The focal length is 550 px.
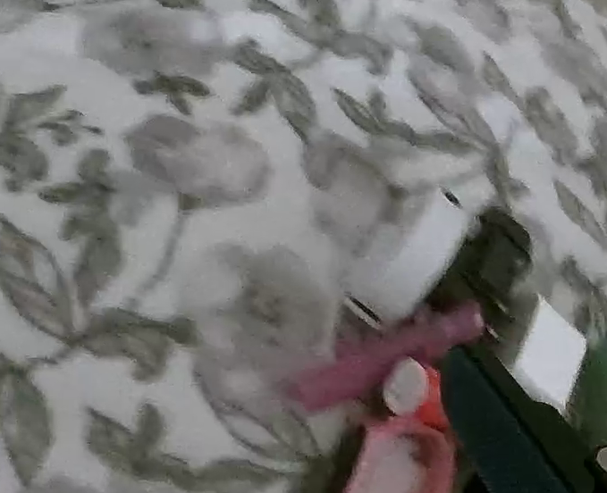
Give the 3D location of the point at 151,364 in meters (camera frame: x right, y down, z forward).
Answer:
(-0.056, 0.046, 0.200)

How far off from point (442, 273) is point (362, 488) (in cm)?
9.4

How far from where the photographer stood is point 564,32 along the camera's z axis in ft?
1.151

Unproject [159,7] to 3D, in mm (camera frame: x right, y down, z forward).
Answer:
(-70, -120, 251)

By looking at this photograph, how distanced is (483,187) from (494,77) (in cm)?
8.2

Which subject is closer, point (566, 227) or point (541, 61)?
point (566, 227)

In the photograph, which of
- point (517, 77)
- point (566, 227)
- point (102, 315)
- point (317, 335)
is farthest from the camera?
point (517, 77)

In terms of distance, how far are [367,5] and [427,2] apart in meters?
0.047

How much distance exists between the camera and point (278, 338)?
218 millimetres

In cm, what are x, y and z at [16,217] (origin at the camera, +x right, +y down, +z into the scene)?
(-11.7, -1.0, 20.3)

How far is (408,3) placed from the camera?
1.019ft

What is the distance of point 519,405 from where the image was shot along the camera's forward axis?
88mm

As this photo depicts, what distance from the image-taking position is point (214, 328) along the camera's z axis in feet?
0.698

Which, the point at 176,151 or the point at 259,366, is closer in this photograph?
the point at 259,366

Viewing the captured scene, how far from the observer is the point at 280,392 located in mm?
211

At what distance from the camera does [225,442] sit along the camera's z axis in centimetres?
19.8

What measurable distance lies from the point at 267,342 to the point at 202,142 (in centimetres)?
9.3

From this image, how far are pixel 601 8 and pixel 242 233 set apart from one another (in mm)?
372

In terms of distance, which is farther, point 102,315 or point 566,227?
point 566,227

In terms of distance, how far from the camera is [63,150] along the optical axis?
218 mm

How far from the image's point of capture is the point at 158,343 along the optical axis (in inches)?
8.03

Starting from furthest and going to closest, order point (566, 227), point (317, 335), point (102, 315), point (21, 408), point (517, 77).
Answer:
point (517, 77)
point (566, 227)
point (317, 335)
point (102, 315)
point (21, 408)

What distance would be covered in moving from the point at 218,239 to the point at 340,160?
0.071 metres
